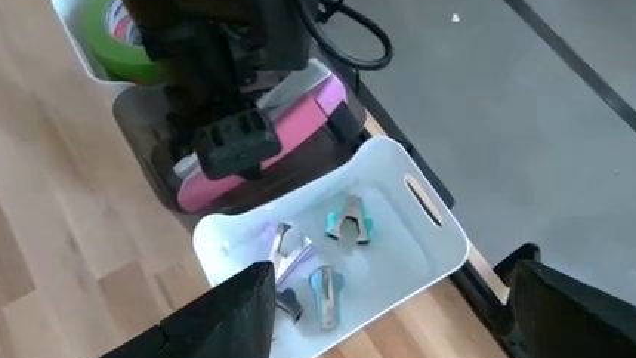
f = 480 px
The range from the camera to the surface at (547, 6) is 193.9cm.
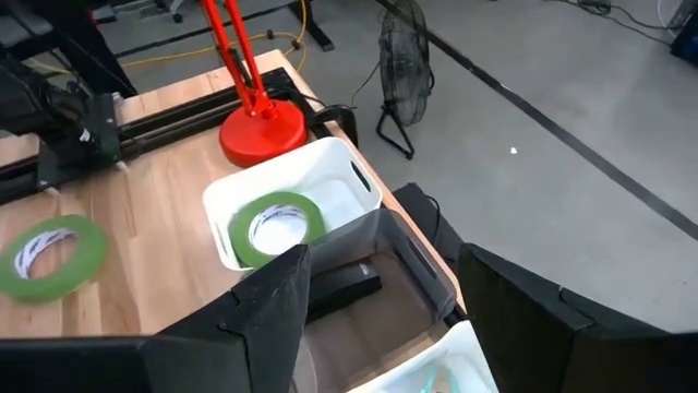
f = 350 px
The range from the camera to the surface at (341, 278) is 39.7cm.
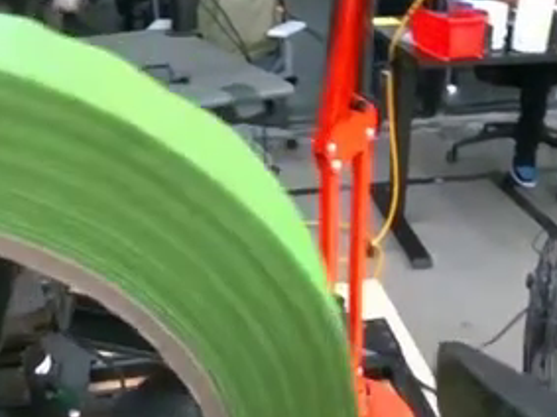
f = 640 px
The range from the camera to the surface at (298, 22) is 347.4cm.
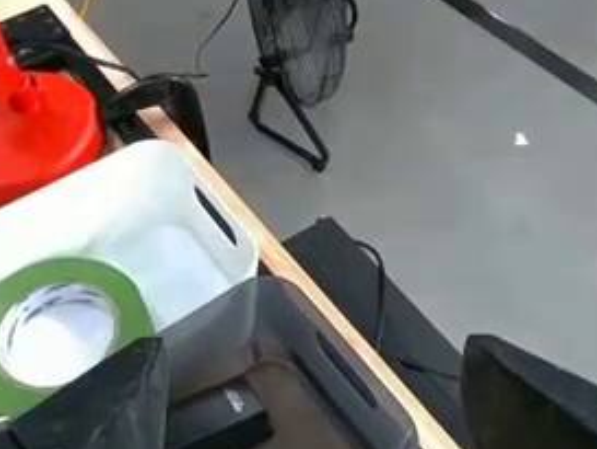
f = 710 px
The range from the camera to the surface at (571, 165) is 178.7cm.
